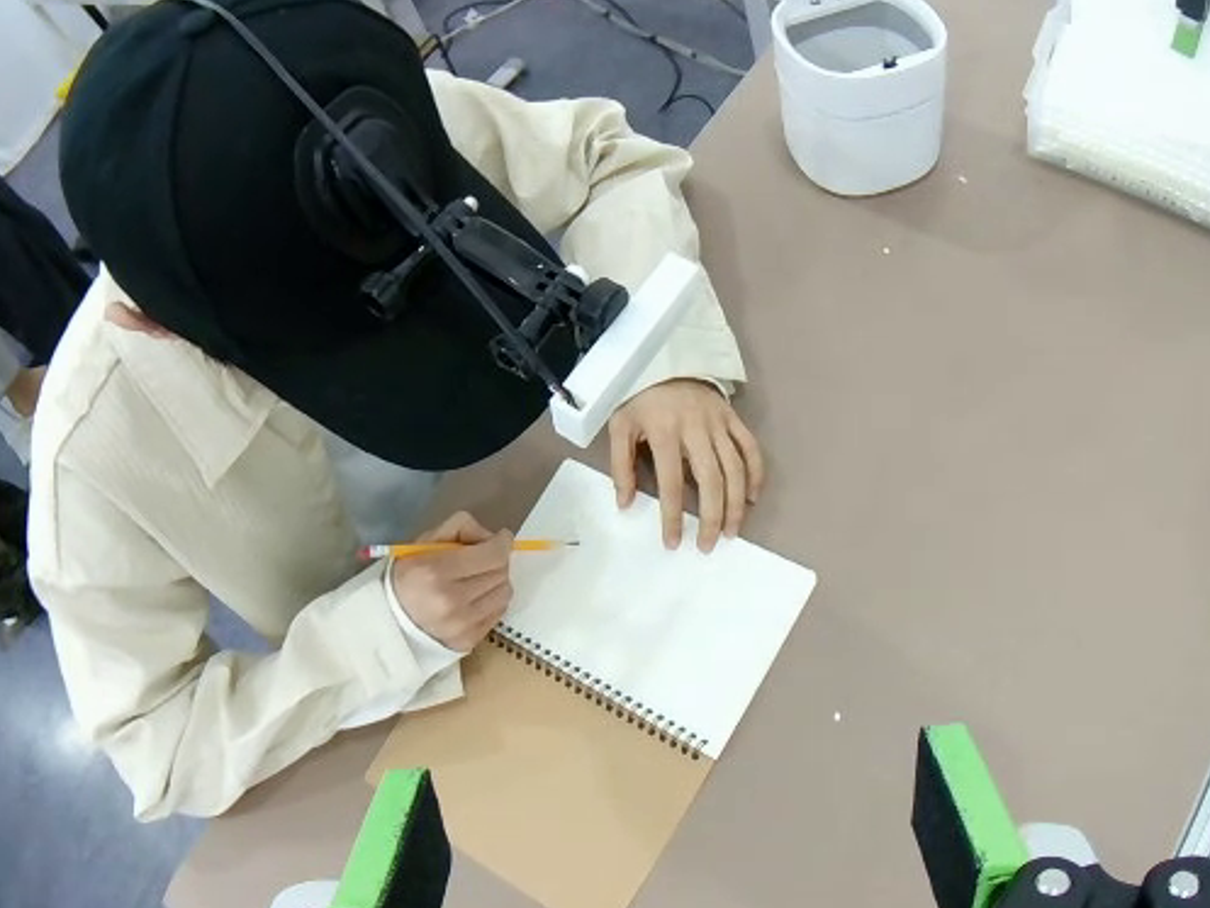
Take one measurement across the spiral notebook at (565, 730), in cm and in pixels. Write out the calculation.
Physical size ≈ 27.8 cm
Endpoints: (482, 864), (695, 523)
Size in the image = √((695 - 482)² + (864 - 523)²) = 402 px
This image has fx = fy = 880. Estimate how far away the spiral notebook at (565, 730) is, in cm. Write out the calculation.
Distance from the camera = focal length × physical size / size in the image = 880 × 27.8 / 402 = 60.9 cm
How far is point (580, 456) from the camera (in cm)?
65.9
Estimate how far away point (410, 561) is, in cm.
56.1
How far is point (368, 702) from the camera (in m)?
0.56
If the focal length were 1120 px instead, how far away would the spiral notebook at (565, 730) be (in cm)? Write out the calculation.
Distance from the camera = focal length × physical size / size in the image = 1120 × 27.8 / 402 = 77.5 cm
